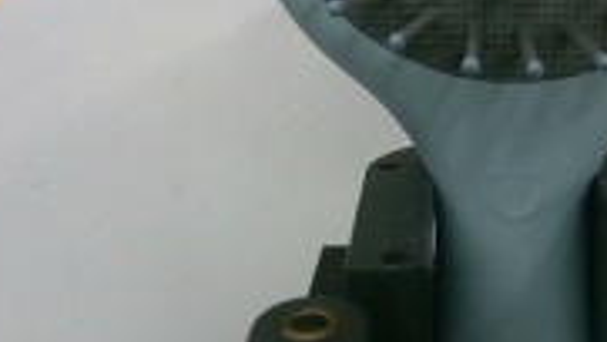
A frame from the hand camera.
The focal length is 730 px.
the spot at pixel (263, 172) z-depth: 26.0 centimetres.
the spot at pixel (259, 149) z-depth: 26.7 centimetres.
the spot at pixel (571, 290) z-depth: 8.7 centimetres.
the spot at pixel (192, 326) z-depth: 22.8 centimetres.
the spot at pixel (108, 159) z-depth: 28.1 centimetres.
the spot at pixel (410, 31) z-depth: 8.3 centimetres.
